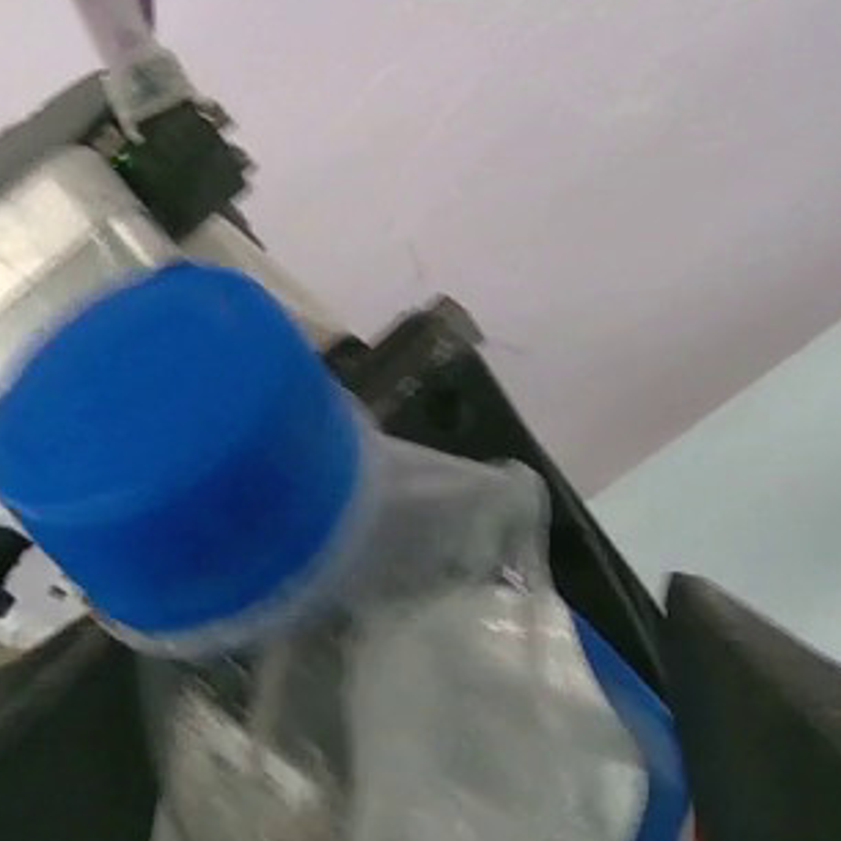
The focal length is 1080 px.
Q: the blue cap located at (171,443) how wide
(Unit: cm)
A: approximately 2.9 cm
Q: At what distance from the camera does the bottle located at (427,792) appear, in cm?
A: approximately 12.3 cm
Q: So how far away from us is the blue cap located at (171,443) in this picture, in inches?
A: approximately 3.5 in
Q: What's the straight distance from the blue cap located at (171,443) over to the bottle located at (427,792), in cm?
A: approximately 5.6 cm
